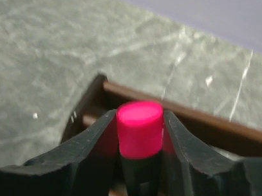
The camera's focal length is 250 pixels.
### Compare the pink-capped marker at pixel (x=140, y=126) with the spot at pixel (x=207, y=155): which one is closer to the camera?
The spot at pixel (x=207, y=155).

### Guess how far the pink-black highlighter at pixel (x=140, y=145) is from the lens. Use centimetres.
The depth is 13.5 cm.

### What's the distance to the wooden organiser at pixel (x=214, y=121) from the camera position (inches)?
7.3 in, roughly.

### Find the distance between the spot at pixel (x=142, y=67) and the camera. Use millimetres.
393 mm.

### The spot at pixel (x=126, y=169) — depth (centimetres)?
That's 14.6 cm.

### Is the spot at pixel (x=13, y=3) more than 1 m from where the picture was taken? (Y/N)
N.

